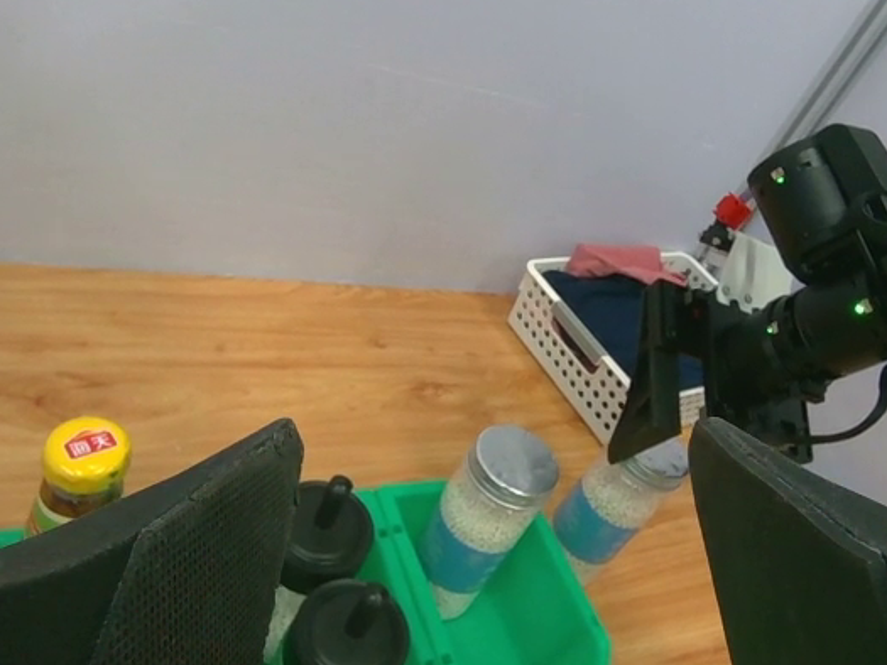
Input: To get my fingers lined up with the black knob lid @ (348,637), which way and how far do I move sideways in inches?
Output: left: 3.1
Input: With 0.88 in more along my pointing direction, would I still be short of the black knob lid @ (348,637)?
Output: yep
